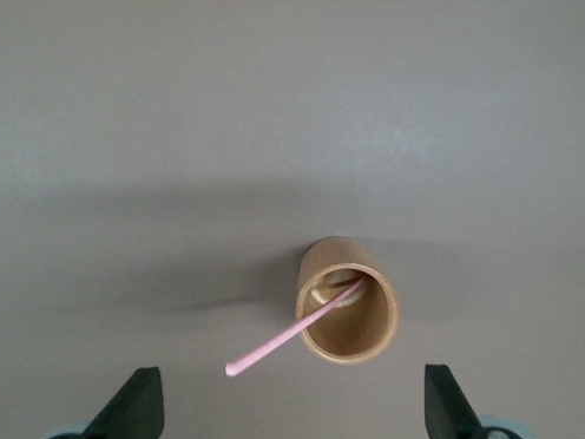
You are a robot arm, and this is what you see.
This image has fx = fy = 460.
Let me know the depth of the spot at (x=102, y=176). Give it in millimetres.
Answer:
Approx. 468 millimetres.
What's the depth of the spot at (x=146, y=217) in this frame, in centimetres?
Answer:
Approx. 47.1 centimetres.
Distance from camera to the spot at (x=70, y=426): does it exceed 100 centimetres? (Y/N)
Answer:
N.
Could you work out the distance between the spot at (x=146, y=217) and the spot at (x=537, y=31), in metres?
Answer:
Approx. 0.430 metres.
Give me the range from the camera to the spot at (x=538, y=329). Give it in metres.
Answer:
Approx. 0.466 metres.
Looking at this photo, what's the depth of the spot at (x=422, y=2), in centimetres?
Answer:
Approx. 42.8 centimetres.
